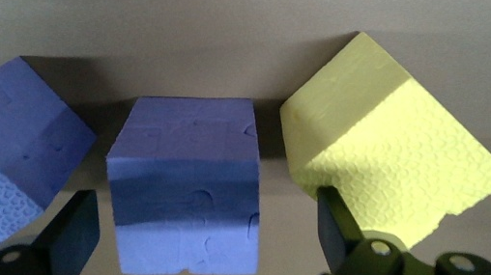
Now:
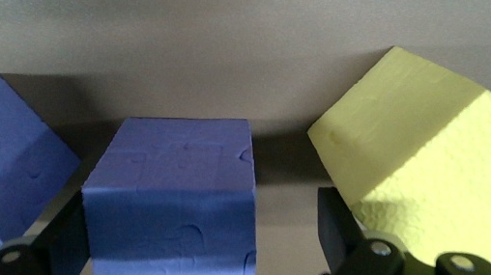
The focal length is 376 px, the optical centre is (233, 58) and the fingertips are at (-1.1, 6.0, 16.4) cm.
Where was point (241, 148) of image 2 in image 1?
[245, 124]
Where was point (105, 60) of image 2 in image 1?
[119, 43]
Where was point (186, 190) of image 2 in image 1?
[198, 160]
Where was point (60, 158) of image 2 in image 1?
[79, 133]
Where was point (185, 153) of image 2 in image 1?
[195, 128]
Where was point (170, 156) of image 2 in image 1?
[182, 131]
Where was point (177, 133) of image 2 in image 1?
[187, 111]
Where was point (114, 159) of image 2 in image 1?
[132, 133]
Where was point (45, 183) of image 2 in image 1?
[68, 155]
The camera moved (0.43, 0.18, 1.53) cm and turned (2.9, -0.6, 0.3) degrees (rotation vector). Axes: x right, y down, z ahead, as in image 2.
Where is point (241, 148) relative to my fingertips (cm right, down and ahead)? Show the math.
Same point in image 1: (245, 124)
Lens distortion: small
Corrected for the turn = (245, 124) rotated by (-2.9, 0.6, -0.3) degrees = (249, 144)
Disparity in x = 249 − 241 = 8 px, too small to triangulate
Estimated depth ≈ 15.6 cm
Right of the camera = (x − centre x) × depth / focal length = (241 − 233) × 15.6 / 376 = 0.3 cm
Down from the camera = (y − centre y) × depth / focal length = (148 − 58) × 15.6 / 376 = 3.7 cm
Offset = (right, down, depth) − fingertips = (0.3, 3.7, 15.6) − (-1.1, 6.0, 16.4) = (1.4, -2.3, -0.8) cm
Between the fingers? no
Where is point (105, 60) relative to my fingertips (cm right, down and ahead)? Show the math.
Same point in image 1: (119, 43)
Lens distortion: small
Corrected for the turn = (119, 43) rotated by (-2.9, 0.6, -0.3) degrees = (123, 63)
Disparity in x = 123 − 105 = 18 px
Pixels from centre = 123 − 233 = -110 px
Depth = (focal length × move right − pixels from centre × move ahead) / disparity = (376 × 0.43 − (-110) × 1.53) / 18 = (161.68 − (-168.3)) / 18 = 329.98 / 18 = 18.3 cm
Right of the camera = (x − centre x) × depth / focal length = (105 − 233) × 18.3 / 376 = -6.2 cm
Down from the camera = (y − centre y) × depth / focal length = (60 − 58) × 18.3 / 376 = 0.1 cm
Offset = (right, down, depth) − fingertips = (-6.2, 0.1, 18.3) − (-1.1, 6.0, 16.4) = (-5.1, -5.9, 1.9) cm
Between the fingers? no
